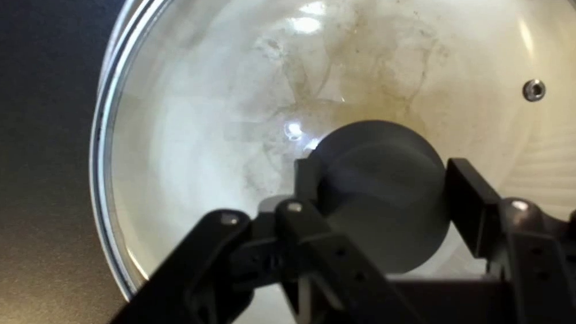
> If you measured from the camera, how much farther would the knob at 387,208 be than the point at 310,269? Measure in metres.
0.056 m
> If you measured from the camera, how much farther would the point at 123,45 be than the point at 321,293? Measure in metres.
0.098 m
> If you measured from the camera, how much farther would the point at 166,52 be than the point at 196,227? Measure in metres.
0.080 m
